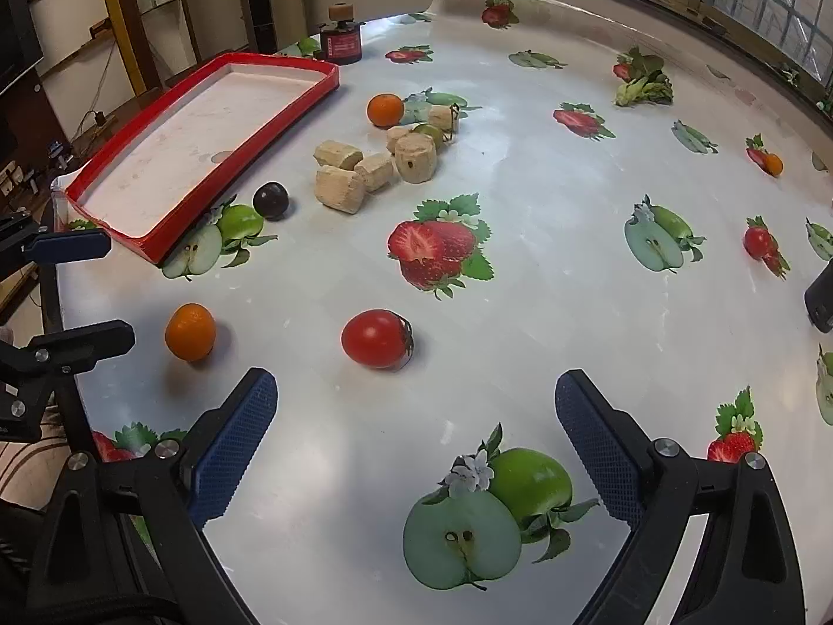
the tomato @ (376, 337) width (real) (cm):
3.8
